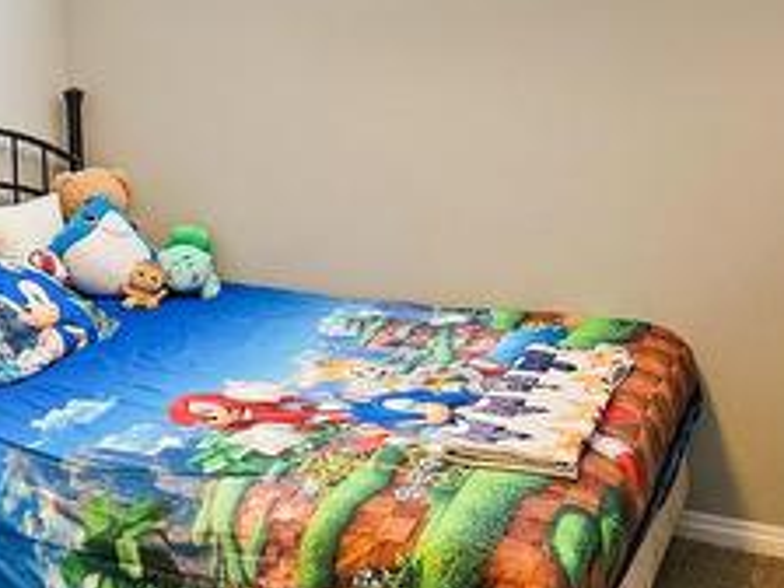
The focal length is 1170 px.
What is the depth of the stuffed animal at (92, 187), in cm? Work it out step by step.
Edge pixels: (56, 196), (131, 187)
Actual size: about 24.8 cm
Size in the image = sqrt((131 - 56)^2 + (196 - 187)^2) = 76 px
Depth = focal length * actual size / size in the image = 1170 * 24.8 / 76 = 381.8 cm
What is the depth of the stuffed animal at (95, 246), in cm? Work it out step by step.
Edge pixels: (64, 221), (130, 281)
Actual size: about 26.7 cm
Size in the image = sqrt((130 - 64)^2 + (281 - 221)^2) = 89 px
Depth = focal length * actual size / size in the image = 1170 * 26.7 / 89 = 351.0 cm
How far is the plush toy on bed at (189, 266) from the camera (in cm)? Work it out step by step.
Edge pixels: (189, 224), (189, 296)
Actual size: about 22.3 cm
Size in the image = 296 - 224 = 72 px
Depth = focal length * actual size / size in the image = 1170 * 22.3 / 72 = 362.4 cm
